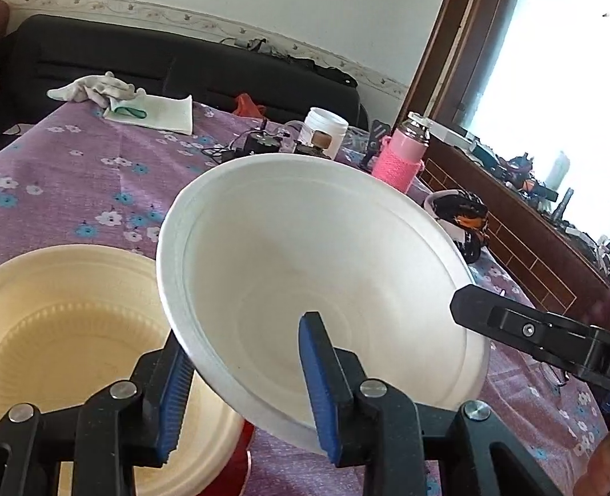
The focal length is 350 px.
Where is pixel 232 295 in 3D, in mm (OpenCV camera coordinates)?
(-30, 20, 146)

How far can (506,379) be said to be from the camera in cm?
37.8

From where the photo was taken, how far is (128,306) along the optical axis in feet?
0.591

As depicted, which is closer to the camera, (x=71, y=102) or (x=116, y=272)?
(x=116, y=272)

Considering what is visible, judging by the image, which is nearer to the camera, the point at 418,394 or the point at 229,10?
the point at 418,394

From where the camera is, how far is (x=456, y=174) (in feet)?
4.676

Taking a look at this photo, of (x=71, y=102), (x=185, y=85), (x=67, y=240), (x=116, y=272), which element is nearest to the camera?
(x=116, y=272)

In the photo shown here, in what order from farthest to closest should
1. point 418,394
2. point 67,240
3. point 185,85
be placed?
point 185,85, point 67,240, point 418,394

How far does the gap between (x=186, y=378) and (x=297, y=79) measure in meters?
1.737

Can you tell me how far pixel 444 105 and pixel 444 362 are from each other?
1784 millimetres

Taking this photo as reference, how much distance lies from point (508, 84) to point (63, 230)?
6.514ft

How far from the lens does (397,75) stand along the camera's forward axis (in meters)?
1.959

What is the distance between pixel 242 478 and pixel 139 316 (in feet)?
0.351

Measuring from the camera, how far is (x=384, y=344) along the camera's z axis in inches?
6.82

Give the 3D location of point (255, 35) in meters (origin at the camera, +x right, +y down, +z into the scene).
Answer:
(-0.223, -1.108, 1.579)

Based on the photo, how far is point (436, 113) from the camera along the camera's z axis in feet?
5.357

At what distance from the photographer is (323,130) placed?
25.47 inches

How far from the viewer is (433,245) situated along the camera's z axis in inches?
7.34

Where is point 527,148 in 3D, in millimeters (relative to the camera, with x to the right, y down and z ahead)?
(1069, -439, 1366)

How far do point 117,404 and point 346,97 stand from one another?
187.2 cm

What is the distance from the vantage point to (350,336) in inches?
6.81

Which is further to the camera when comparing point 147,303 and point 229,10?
point 229,10

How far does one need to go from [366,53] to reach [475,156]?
938 mm
